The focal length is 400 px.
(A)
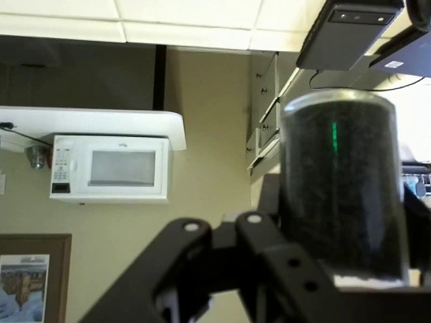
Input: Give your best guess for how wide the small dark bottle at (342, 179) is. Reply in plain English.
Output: 4.2 cm
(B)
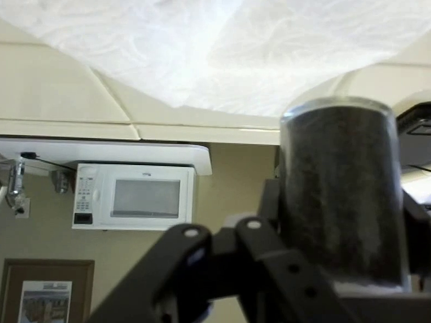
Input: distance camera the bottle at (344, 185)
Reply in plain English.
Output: 12.7 cm, roughly.
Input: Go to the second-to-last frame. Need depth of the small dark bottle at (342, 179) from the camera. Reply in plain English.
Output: Its depth is about 13.1 cm.
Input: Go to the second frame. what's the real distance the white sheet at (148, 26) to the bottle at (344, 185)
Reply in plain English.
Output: My estimate is 10.8 cm.
